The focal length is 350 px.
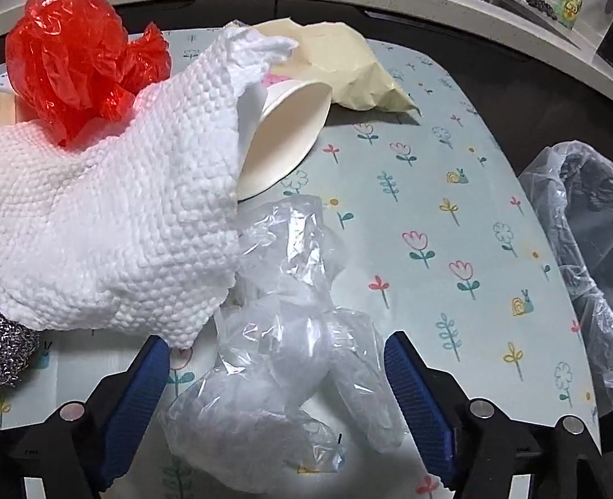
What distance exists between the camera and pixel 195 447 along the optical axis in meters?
0.093

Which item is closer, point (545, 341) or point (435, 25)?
point (545, 341)

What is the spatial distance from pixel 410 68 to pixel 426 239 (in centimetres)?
22.9

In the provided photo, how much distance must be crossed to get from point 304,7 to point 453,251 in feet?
1.231

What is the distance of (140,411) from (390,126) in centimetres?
23.9

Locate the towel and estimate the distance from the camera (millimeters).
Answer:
(96, 222), 106 millimeters

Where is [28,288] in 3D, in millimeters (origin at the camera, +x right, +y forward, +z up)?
(-95, 92, -14)

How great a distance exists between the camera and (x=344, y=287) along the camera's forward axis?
16.3cm

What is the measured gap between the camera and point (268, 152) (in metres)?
0.182

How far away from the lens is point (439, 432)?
71 millimetres

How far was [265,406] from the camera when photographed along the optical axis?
10.0 centimetres

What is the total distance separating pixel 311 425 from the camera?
4.20 inches

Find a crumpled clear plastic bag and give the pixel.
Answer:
(276, 379)

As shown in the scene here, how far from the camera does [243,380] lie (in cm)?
10.3

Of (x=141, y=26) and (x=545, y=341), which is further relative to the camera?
(x=141, y=26)

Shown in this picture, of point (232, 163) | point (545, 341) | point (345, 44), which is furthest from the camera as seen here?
point (345, 44)

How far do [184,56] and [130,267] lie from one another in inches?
10.90

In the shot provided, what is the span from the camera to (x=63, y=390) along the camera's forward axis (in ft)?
0.381

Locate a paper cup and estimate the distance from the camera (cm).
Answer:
(285,143), 19.1 cm

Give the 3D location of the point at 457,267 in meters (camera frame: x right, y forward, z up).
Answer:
(0.083, 0.178, -0.009)
